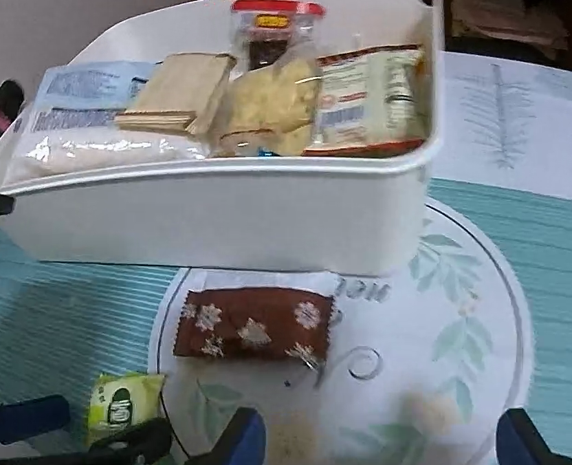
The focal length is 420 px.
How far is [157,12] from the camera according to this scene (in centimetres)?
36.5

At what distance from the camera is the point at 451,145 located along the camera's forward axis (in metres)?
0.28

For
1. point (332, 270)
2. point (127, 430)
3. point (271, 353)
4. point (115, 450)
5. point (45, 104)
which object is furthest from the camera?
point (45, 104)

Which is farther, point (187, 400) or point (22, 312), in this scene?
point (22, 312)

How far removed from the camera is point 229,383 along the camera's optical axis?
0.20m

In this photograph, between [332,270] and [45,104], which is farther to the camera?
[45,104]

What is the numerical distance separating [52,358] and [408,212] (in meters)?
0.23

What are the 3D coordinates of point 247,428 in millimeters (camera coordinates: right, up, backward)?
(-12, -50, -101)

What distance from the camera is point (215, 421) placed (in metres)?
0.19

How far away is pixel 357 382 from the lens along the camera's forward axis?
18.6 centimetres

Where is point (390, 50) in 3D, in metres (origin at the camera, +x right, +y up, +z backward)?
(0.058, 0.113, -0.236)

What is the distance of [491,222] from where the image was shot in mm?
229

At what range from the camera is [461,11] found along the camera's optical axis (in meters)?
0.89

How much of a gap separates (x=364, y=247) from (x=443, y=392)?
3.06 inches

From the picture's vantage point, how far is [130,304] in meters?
0.25

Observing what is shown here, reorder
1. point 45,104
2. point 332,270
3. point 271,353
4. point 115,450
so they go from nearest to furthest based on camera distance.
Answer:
point 115,450
point 271,353
point 332,270
point 45,104

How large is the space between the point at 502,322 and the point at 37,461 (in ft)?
0.71

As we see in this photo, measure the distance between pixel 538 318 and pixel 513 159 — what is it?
0.413 feet

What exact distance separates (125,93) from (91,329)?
0.17 metres

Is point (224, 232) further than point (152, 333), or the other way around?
point (152, 333)

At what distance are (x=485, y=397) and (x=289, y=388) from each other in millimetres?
93

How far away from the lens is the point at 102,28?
1.05 m

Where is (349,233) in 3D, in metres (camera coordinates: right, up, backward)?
(0.029, 0.000, -0.188)
